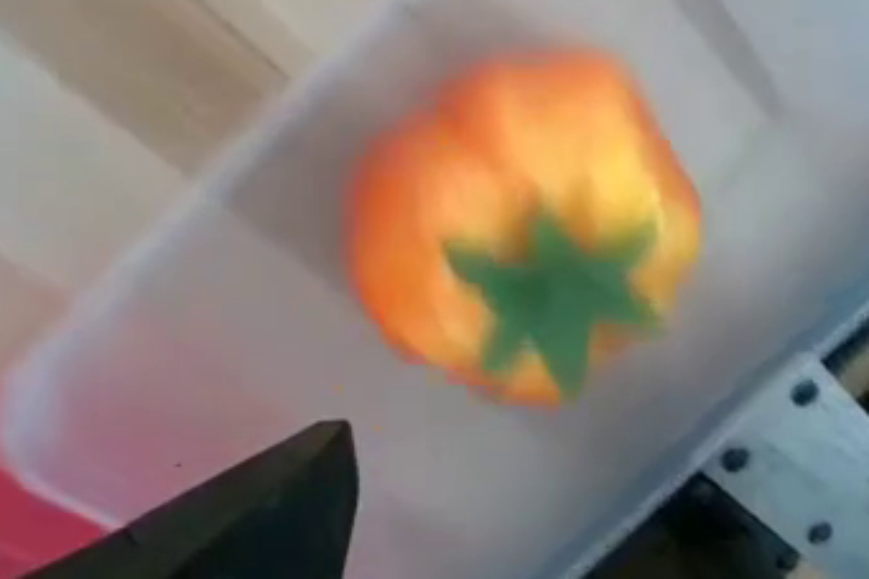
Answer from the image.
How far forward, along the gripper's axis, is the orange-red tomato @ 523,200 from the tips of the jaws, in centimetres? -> 6.6cm
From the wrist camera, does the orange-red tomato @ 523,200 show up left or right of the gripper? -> left
